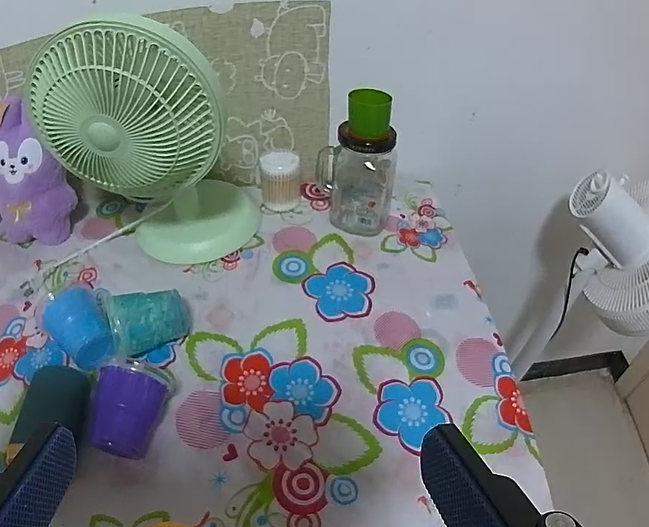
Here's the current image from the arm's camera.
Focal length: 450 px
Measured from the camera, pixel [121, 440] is 33 cm away.
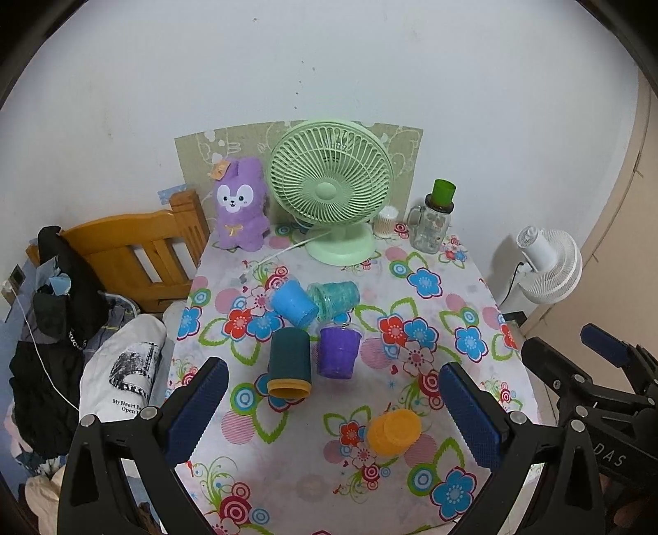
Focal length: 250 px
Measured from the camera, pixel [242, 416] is 35 cm away.
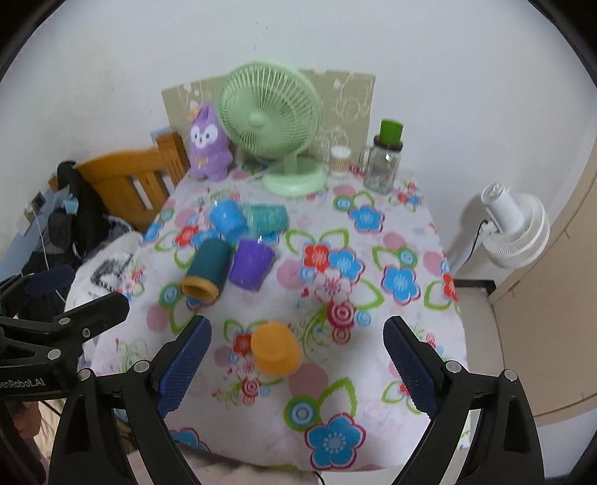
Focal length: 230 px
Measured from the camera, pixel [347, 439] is 24 cm away.
